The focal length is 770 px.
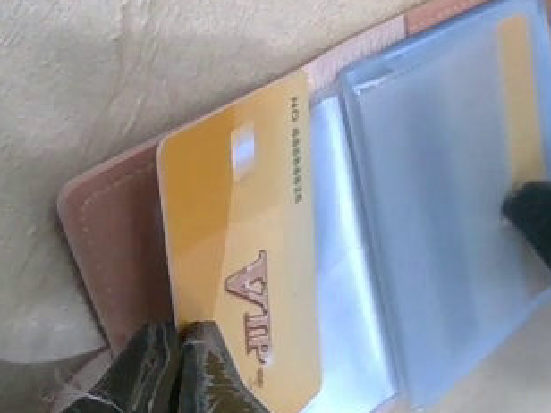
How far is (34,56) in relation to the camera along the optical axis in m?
0.147

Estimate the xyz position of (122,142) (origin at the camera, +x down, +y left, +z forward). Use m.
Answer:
(-0.014, 0.033, 0.161)

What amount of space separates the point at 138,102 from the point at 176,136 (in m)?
0.015

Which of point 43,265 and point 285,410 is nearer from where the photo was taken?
point 43,265

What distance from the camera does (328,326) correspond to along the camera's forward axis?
0.199 metres

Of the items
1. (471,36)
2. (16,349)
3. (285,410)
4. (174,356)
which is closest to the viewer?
(174,356)

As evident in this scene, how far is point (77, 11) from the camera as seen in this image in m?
0.150

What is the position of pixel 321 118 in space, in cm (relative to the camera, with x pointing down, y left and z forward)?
(-2.1, -1.1, 18.6)

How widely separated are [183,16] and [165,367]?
0.082m

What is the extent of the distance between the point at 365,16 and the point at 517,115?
0.059m

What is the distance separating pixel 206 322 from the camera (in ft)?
0.473

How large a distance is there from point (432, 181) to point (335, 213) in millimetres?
32

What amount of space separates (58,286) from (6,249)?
0.047 feet

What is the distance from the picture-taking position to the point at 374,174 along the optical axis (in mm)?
197

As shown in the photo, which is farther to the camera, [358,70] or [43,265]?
[358,70]

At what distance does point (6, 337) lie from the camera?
0.154 metres

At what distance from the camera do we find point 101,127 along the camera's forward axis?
6.20 inches

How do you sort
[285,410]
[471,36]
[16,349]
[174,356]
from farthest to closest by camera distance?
[471,36], [285,410], [16,349], [174,356]

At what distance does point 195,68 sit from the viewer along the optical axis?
0.551ft

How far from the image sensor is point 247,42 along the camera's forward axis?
174 millimetres

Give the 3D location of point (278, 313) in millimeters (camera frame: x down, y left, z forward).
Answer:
(25, 0, 180)

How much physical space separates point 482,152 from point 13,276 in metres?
0.130
